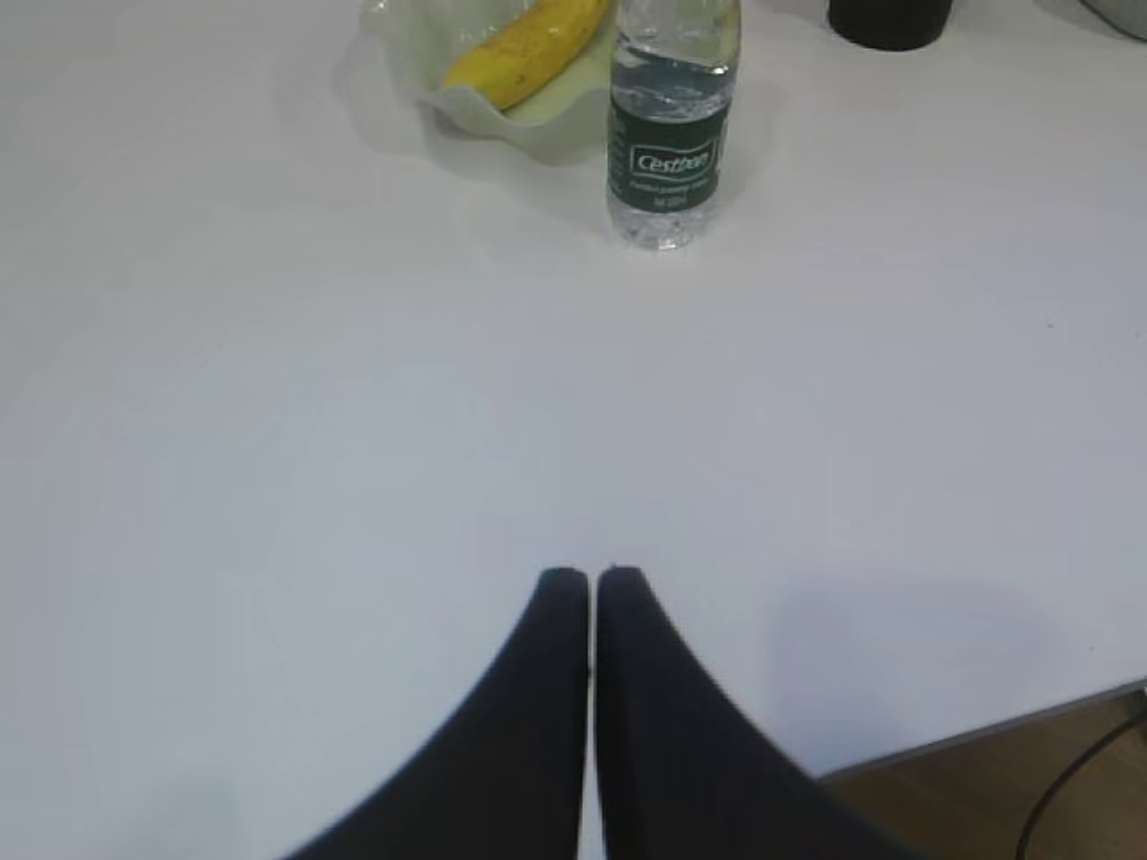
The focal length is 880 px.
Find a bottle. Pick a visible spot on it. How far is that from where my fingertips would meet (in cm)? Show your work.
Where the fingertips would meet: pixel (591, 634), depth ≈ 12.0 cm
Bottle: pixel (678, 45), depth ≈ 40.2 cm
Ahead = object depth − fingertip depth = 40.2 − 12.0 = 28.2 cm
Right of the fingertips ≈ 4.5 cm
Down from the fingertips ≈ -19.4 cm
Straight-line distance = √(ahead² + right² + down²) = √(28.2² + 4.5² + (-19.4)²) = 34.5 cm
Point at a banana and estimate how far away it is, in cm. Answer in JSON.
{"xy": [534, 45], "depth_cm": 54.3}
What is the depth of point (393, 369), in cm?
43.6
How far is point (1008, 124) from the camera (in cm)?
55.0
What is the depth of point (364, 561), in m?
0.38
